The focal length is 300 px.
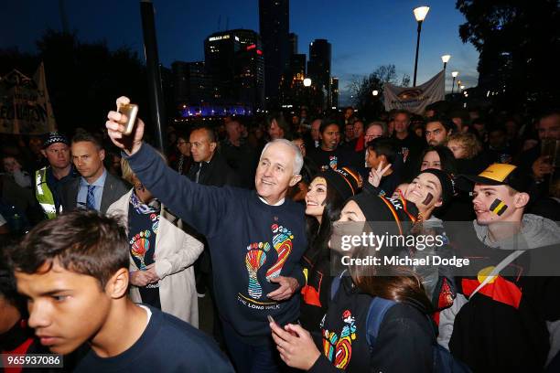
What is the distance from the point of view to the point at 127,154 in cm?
184

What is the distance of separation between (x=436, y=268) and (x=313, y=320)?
123 cm

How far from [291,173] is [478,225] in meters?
1.92

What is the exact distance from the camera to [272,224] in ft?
8.79

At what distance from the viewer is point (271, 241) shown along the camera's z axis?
8.67 ft

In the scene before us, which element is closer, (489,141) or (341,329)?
(341,329)

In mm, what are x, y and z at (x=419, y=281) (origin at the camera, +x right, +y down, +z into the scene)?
(783, 532, 1689)

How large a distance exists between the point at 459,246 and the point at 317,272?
1.38 metres

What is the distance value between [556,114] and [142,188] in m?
6.51

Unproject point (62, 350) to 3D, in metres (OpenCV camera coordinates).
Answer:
(-0.98, 0.74, 1.36)

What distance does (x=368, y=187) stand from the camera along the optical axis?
14.2 feet

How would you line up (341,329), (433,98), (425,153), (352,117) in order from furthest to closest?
(352,117) > (433,98) > (425,153) > (341,329)

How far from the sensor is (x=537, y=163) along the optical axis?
438 cm

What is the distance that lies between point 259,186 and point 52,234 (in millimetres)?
1555

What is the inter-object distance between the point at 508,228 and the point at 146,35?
11.7ft

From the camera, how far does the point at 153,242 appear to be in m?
3.15

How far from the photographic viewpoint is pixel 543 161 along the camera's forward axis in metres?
4.29

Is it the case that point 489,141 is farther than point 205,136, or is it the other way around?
point 489,141

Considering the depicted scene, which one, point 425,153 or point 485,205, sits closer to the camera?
point 485,205

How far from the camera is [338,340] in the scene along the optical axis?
1790 millimetres

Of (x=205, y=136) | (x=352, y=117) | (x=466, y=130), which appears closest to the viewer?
(x=205, y=136)

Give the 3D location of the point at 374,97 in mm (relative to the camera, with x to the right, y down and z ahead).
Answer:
(8683, -8179, 27594)

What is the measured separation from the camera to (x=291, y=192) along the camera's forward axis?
4.25 m
